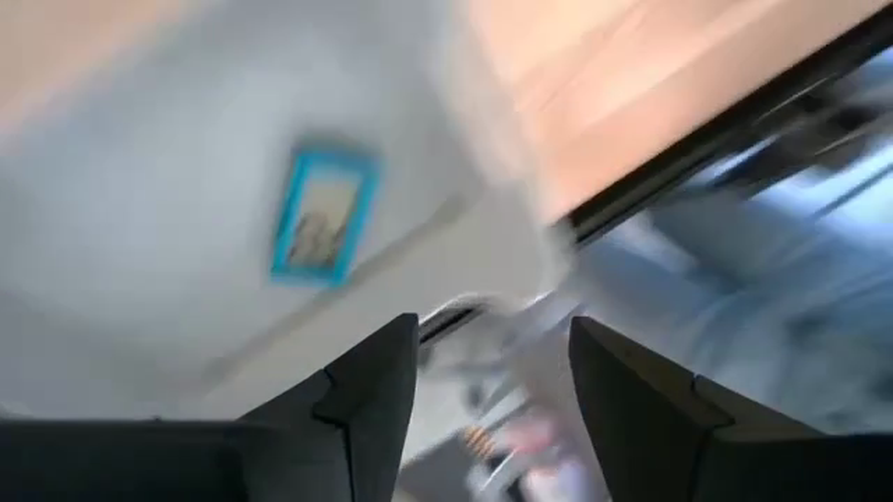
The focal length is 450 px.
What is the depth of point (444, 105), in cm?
20.0
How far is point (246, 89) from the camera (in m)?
0.168
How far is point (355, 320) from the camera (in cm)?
22.2
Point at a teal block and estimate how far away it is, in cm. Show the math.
Position in the image: (324, 211)
Opposite edges: (282, 203), (366, 225)
Span in the image = √((366 − 282)² + (225 − 203)²) = 87 px
Actual span ≈ 3.9 cm
Depth = focal length × actual span / span in the image = 450 × 3.9 / 87 = 20.2 cm
